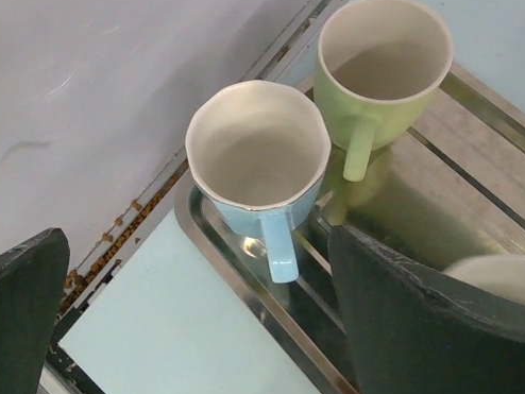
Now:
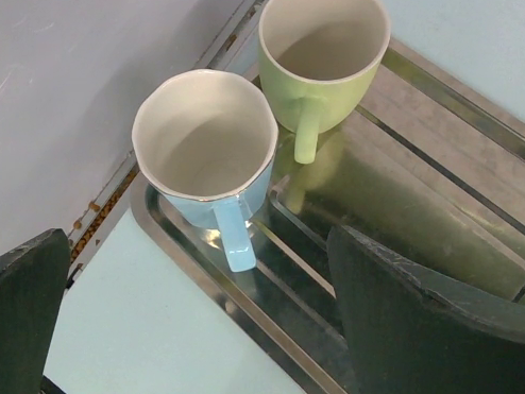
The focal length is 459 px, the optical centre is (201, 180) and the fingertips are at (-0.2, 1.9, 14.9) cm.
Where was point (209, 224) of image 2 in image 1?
[251, 232]
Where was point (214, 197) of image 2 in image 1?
[261, 207]
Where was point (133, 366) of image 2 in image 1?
[164, 366]
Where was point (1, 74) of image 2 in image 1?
[66, 72]
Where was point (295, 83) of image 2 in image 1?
[351, 100]
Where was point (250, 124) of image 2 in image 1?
[303, 138]
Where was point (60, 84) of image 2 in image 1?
[118, 85]
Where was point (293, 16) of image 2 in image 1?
[354, 33]
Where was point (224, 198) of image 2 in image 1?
[272, 209]
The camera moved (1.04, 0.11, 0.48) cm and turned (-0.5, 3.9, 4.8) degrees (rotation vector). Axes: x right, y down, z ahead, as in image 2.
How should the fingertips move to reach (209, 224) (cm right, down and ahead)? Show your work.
Match in image 1: (251, 232)
Lens distortion: small
With the camera's turn undone = (251, 232) rotated by (0.5, -3.9, -4.8) degrees = (224, 225)
Shift in x = 224 - 209 = 15 px
Pixels from centre = 224 - 201 = 23 px
Depth = (focal length × move right - pixels from centre × move ahead) / shift = (459 × 1.04 - 23 × 0.48) / 15 = (477.36 - 11.04) / 15 = 466.32 / 15 = 31.1 cm
Right of the camera = (x - centre x) × depth / focal length = (209 - 201) × 31.1 / 459 = 0.5 cm
Down from the camera = (y - centre y) × depth / focal length = (224 - 180) × 31.1 / 459 = 3.0 cm
From the fingertips = (right, down, depth) - fingertips = (0.5, 3.0, 31.1) - (-0.2, 1.9, 14.9) = (0.7, 1.1, 16.2) cm
Between the fingers? no
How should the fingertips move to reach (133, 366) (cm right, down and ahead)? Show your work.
Match in image 1: (164, 366)
Lens distortion: small
With the camera's turn undone = (164, 366) rotated by (0.5, -3.9, -4.8) degrees = (148, 366)
Shift in x = 148 - 133 = 15 px
Pixels from centre = 148 - 201 = -53 px
Depth = (focal length × move right - pixels from centre × move ahead) / shift = (459 × 1.04 - (-53) × 0.48) / 15 = (477.36 - (-25.44)) / 15 = 502.8 / 15 = 33.5 cm
Right of the camera = (x - centre x) × depth / focal length = (133 - 201) × 33.5 / 459 = -5.0 cm
Down from the camera = (y - centre y) × depth / focal length = (366 - 180) × 33.5 / 459 = 13.6 cm
From the fingertips = (right, down, depth) - fingertips = (-5.0, 13.6, 33.5) - (-0.2, 1.9, 14.9) = (-4.8, 11.7, 18.6) cm
Between the fingers? no
